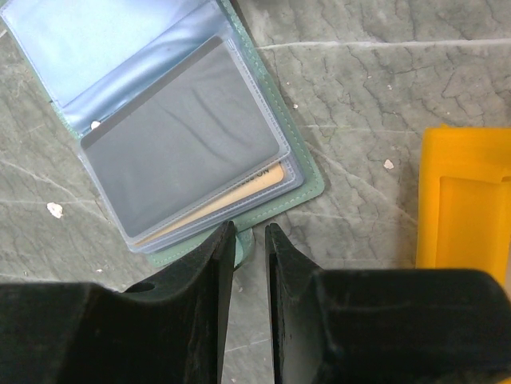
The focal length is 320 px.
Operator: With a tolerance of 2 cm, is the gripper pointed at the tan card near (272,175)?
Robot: no
